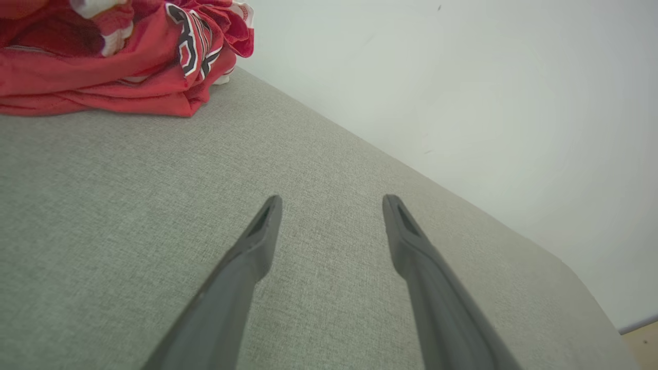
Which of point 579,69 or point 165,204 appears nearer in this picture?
point 165,204

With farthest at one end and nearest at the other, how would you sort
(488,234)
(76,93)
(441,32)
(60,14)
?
1. (441,32)
2. (488,234)
3. (76,93)
4. (60,14)

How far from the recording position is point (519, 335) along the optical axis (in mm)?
274

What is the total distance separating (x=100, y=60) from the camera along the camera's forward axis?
17.4cm

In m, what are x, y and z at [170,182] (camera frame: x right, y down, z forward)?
(-0.125, -0.012, 0.195)

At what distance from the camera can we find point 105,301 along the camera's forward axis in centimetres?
13.3

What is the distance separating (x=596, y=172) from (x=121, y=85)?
3.247 ft

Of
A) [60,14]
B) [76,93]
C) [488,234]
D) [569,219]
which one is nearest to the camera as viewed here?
[60,14]

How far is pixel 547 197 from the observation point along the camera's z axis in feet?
2.27

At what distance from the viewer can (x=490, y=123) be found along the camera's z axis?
600 millimetres

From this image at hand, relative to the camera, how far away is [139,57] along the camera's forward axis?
188 mm

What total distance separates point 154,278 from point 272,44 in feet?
1.84

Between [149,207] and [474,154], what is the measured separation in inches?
27.63

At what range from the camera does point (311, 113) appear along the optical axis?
42.9 centimetres

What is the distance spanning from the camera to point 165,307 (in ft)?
0.47

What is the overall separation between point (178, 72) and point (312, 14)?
412 millimetres

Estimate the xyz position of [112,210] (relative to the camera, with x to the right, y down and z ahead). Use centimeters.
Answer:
(-14.4, 0.9, 16.2)

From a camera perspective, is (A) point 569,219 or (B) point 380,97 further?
(A) point 569,219

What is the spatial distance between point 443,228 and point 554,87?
1.615 feet

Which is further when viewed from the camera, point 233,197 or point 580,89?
point 580,89

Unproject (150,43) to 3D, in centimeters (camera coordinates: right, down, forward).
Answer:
(-14.1, -12.2, 19.1)

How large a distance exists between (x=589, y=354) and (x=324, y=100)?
0.66 metres

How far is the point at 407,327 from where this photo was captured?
211 mm
